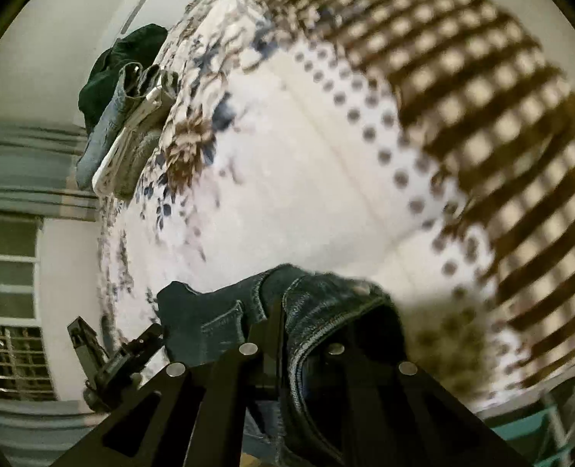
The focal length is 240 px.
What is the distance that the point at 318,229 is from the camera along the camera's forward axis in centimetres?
20.3

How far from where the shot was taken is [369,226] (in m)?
0.17

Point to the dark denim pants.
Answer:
[323, 310]

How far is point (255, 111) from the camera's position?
25.8cm

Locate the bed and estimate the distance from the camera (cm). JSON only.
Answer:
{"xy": [312, 172], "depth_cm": 20.9}

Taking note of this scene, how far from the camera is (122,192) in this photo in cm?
54.1

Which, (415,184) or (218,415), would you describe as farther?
(415,184)

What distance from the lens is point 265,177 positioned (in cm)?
24.3

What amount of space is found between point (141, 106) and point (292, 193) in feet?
1.60

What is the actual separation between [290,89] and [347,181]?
13.3 centimetres

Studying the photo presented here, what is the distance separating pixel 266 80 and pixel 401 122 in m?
0.18

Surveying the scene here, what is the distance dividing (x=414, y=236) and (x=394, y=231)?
0.02 meters

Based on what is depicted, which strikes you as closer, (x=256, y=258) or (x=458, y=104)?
(x=458, y=104)

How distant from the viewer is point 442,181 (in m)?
0.14

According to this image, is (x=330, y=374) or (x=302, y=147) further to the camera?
(x=302, y=147)

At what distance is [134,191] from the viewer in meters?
0.54

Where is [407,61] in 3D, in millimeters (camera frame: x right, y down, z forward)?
(104, -153, 147)

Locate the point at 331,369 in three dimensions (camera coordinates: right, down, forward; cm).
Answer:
(1.6, 4.8, 7.3)

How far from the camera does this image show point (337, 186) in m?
0.19
